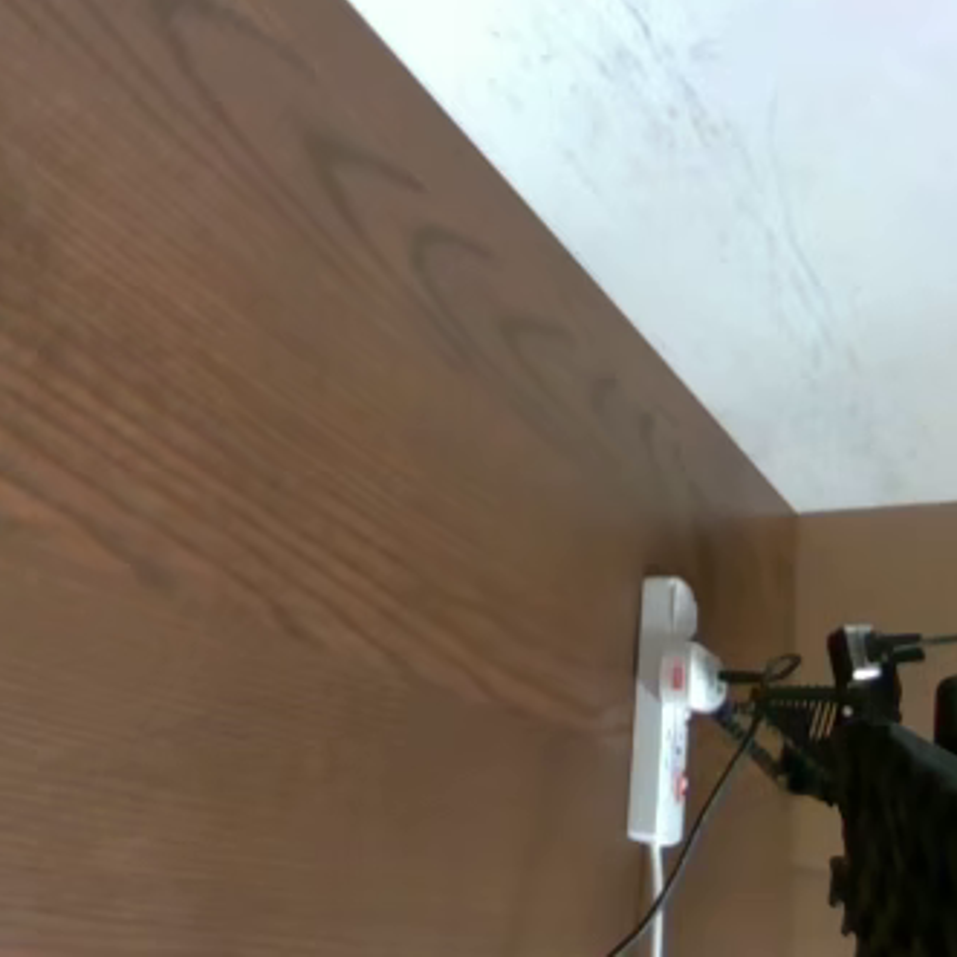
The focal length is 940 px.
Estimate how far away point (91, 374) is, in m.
0.38
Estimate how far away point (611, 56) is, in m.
0.55
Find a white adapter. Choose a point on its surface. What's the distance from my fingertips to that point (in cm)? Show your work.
Where the fingertips would meet: pixel (406, 770), depth ~ 9.5 cm
White adapter: pixel (680, 686), depth ~ 72.1 cm
Ahead = object depth - fingertip depth = 72.1 - 9.5 = 62.6 cm
Right of the fingertips ~ 20.5 cm
Down from the fingertips ~ 15.7 cm
Distance = sqrt(ahead**2 + right**2 + down**2) = sqrt(62.6**2 + 20.5**2 + 15.7**2) = 67.7 cm
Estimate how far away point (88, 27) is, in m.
0.39
